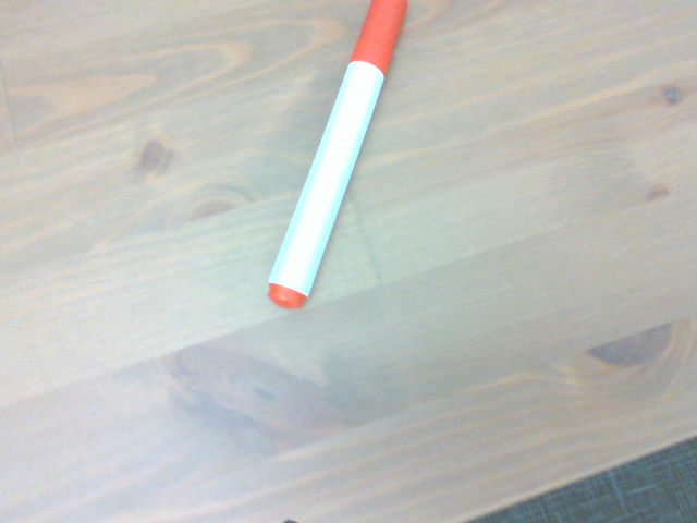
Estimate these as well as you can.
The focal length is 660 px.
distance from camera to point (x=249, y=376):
9.5 in
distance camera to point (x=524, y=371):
9.6 in
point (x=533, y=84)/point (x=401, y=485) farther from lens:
Point (x=533, y=84)
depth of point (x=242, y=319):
9.7 in
